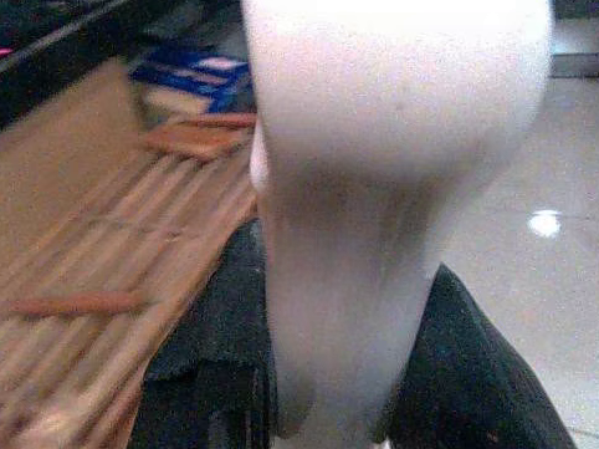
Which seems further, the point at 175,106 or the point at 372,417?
the point at 175,106

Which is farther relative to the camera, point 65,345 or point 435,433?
point 65,345

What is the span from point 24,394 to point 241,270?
61.3cm

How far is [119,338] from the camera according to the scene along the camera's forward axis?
596mm

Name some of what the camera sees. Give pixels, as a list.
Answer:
- broom handle (378, 136)

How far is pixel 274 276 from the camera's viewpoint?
2.41 inches

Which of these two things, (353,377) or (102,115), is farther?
(102,115)

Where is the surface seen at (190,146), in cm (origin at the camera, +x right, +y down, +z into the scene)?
(-18.6, -13.4, 85.6)

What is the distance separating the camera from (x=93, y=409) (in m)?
0.54

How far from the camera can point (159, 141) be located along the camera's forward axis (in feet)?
2.98

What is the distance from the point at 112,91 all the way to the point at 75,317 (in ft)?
1.47

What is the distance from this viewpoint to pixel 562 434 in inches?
2.39

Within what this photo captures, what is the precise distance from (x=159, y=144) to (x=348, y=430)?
89.0cm

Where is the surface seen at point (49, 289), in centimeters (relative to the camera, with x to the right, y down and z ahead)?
(-34.6, 8.9, 68.8)

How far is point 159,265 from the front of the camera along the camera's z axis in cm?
68.6

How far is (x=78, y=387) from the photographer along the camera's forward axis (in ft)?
1.85

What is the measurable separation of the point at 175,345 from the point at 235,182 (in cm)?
70.7

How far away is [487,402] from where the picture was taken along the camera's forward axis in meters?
0.06
